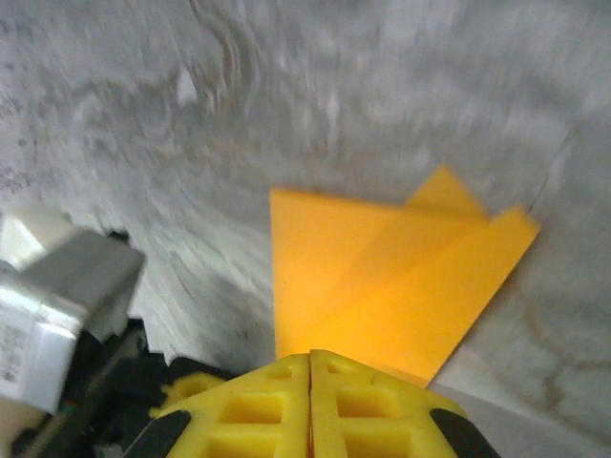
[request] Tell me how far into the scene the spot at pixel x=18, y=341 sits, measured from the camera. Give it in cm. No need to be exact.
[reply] 10
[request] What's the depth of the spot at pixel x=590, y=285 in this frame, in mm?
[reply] 76
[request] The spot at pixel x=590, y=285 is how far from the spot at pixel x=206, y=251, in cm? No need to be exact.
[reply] 16
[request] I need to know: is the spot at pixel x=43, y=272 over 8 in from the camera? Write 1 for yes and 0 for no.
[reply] 0
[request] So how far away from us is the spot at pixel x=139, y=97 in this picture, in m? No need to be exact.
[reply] 0.24
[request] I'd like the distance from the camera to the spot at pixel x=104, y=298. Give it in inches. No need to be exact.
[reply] 4
